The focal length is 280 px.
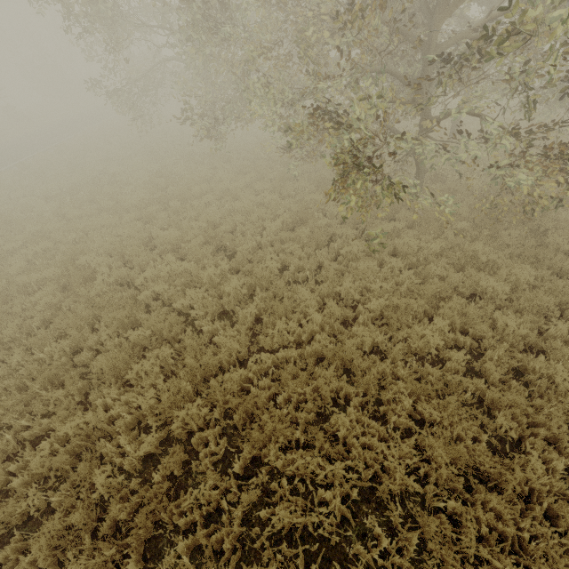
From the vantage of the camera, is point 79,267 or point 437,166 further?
point 437,166

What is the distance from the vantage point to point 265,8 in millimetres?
8992

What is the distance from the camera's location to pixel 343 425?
15.5 feet

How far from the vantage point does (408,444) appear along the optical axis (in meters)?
4.48

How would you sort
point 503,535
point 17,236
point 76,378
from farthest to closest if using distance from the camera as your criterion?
point 17,236 → point 76,378 → point 503,535

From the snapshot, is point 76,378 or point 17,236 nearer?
point 76,378

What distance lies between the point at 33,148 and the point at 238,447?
28.2 meters

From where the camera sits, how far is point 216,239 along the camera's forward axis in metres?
9.35

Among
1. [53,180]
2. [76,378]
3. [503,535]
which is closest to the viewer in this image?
[503,535]

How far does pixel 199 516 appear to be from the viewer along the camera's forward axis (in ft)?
13.3

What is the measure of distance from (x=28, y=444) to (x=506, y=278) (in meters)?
10.2

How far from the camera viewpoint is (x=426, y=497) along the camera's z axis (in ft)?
13.3

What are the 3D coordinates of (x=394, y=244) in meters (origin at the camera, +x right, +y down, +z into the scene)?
(3.06, -1.10, 7.93)

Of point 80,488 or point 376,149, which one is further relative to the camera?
point 376,149

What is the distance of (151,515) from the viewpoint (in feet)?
12.8

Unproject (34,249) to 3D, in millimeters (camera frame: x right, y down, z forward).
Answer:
(-8522, -1196, 9688)

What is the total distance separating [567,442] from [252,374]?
16.7ft

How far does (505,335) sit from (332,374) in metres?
3.54

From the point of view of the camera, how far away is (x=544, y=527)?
3.44 meters

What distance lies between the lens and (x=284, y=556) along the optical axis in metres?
3.80

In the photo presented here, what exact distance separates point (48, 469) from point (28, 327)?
3991mm

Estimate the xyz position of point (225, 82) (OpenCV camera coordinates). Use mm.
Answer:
(-2650, -9064, 12750)
